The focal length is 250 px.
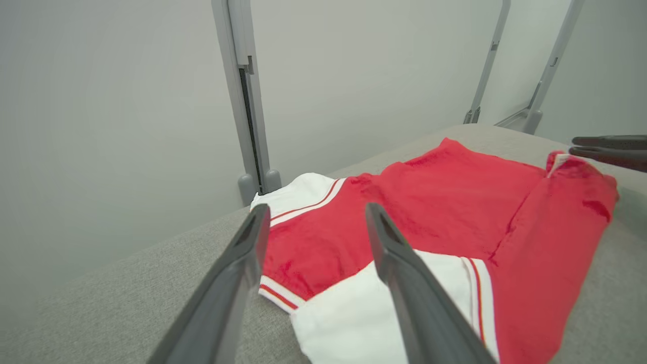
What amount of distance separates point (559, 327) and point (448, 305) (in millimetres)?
201

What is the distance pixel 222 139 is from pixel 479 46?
3.201 feet

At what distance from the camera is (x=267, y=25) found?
1.538 feet

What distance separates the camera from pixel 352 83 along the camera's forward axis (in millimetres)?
645

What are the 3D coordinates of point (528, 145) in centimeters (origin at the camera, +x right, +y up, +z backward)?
(44.6, 10.5, -51.9)

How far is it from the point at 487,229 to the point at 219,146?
0.507m

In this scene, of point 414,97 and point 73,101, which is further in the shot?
point 414,97

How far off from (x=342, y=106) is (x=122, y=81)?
0.473 metres

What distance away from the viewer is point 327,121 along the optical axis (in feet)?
2.162

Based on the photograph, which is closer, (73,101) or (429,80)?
(73,101)

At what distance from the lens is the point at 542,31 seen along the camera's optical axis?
3.448 ft

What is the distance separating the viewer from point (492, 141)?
54.6 cm

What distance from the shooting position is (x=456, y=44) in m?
0.805

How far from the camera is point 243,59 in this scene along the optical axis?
477 mm

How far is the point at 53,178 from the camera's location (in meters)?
0.386

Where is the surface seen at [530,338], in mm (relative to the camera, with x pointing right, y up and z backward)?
(151, -105, -170)

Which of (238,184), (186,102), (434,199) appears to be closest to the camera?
(434,199)

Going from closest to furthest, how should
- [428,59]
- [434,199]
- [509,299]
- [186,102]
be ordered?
[509,299] → [434,199] → [186,102] → [428,59]

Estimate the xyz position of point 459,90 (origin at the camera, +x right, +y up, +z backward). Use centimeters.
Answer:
(53.1, 40.5, -94.5)

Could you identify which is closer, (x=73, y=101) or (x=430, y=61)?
(x=73, y=101)

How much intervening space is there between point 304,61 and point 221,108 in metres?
0.211

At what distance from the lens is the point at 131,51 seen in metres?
0.376

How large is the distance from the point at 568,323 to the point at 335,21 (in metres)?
0.630
